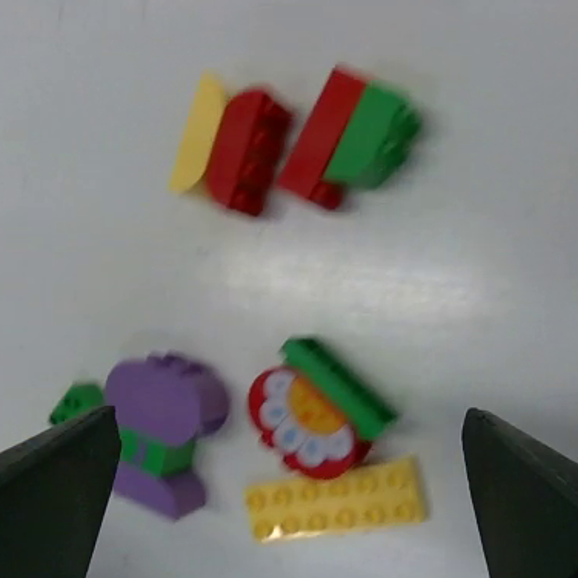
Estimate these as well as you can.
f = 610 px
Turn the photo upside down with a half-turn. Is the purple rounded brick at (166,397) then to the right or left of the small green brick at (385,123)? Answer: Right.
In an upside-down mirrored copy of this picture, flipped only top to bottom, which half holds the small green brick at (385,123): left or right? Answer: Right.
After mirroring the image left-to-right, which would appear higher, the purple rounded brick at (166,397) or the small green brick at (385,123)? Answer: The small green brick.
